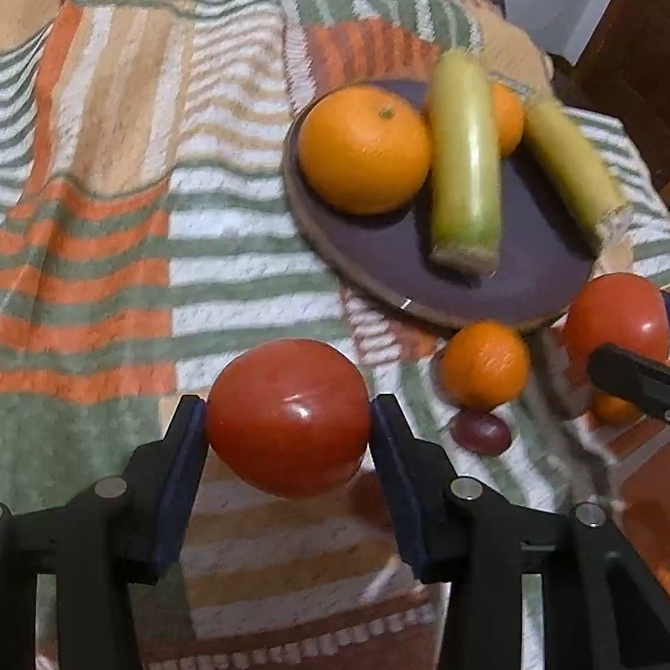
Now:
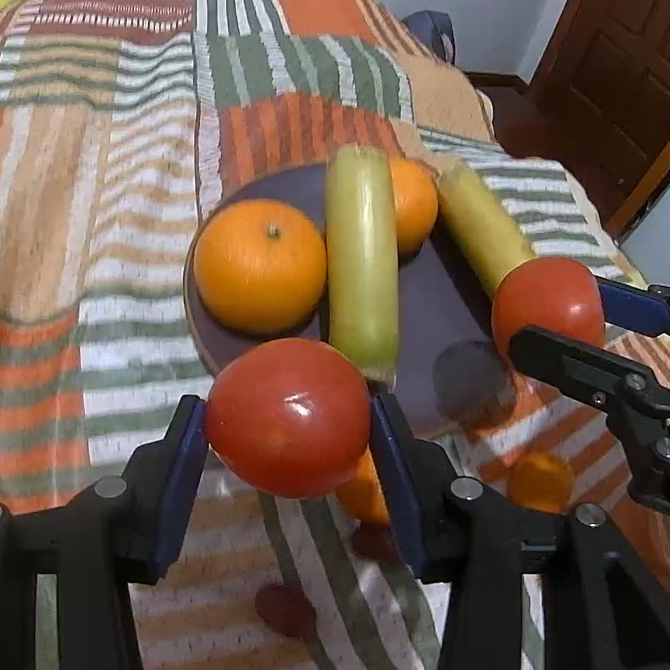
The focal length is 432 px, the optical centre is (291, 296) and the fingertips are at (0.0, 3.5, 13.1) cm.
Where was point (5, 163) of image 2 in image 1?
[86, 51]
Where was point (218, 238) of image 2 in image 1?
[326, 117]
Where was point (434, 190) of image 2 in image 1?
[521, 109]
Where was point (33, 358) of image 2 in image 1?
[112, 228]
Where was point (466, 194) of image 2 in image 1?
[550, 118]
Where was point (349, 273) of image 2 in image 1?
[458, 156]
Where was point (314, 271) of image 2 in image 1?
[421, 157]
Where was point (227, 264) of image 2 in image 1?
[337, 139]
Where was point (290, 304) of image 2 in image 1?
[397, 184]
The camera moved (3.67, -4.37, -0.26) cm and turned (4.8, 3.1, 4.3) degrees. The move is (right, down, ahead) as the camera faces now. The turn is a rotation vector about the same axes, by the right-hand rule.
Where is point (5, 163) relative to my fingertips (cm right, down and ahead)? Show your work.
Match in image 1: (86, 51)
Lens distortion: too large to triangulate
Estimated depth ≈ 24.7 cm
Right of the camera ≈ -20.4 cm
Down from the camera ≈ -9.5 cm
From the fingertips = (right, down, depth) - fingertips = (-20.4, -9.5, 24.7) - (0.0, 3.5, 13.1) = (-20.4, -13.0, 11.6) cm
If I closed now, would that point be between the fingertips? no
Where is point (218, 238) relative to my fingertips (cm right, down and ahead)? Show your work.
Match in image 1: (326, 117)
Lens distortion: too large to triangulate
Estimated depth ≈ 19.6 cm
Right of the camera = (x - centre x) * depth / focal length = (218 - 291) * 19.6 / 432 = -3.3 cm
Down from the camera = (y - centre y) * depth / focal length = (238 - 296) * 19.6 / 432 = -2.6 cm
From the fingertips = (right, down, depth) - fingertips = (-3.3, -2.6, 19.6) - (0.0, 3.5, 13.1) = (-3.3, -6.1, 6.5) cm
If I closed now, would that point be between the fingertips? no
